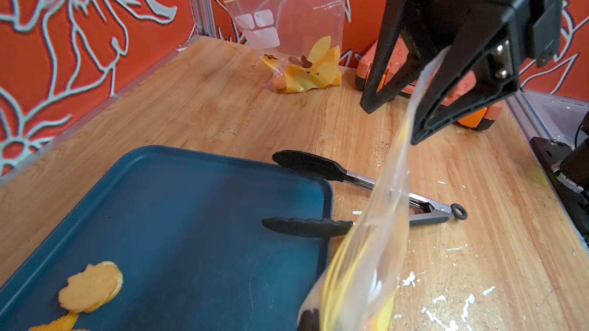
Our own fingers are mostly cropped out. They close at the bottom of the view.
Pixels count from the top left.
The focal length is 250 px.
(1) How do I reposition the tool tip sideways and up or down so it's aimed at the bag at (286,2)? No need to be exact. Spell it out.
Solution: left: six centimetres, up: fourteen centimetres
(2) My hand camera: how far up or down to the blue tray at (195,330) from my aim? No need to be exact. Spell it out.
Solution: down: twelve centimetres
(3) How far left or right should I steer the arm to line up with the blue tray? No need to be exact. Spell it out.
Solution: left: eleven centimetres
